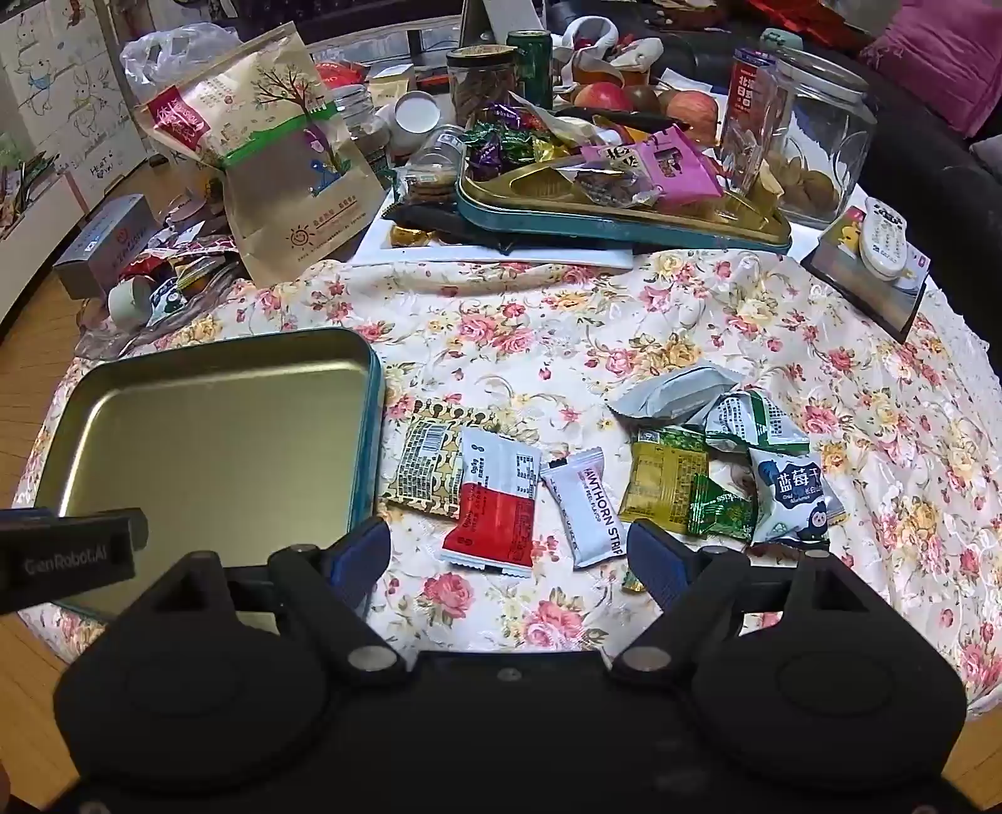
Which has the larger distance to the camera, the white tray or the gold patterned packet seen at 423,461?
the white tray
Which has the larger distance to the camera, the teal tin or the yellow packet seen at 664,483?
the teal tin
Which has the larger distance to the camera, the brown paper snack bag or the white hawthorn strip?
the brown paper snack bag
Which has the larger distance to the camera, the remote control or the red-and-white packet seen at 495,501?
the remote control
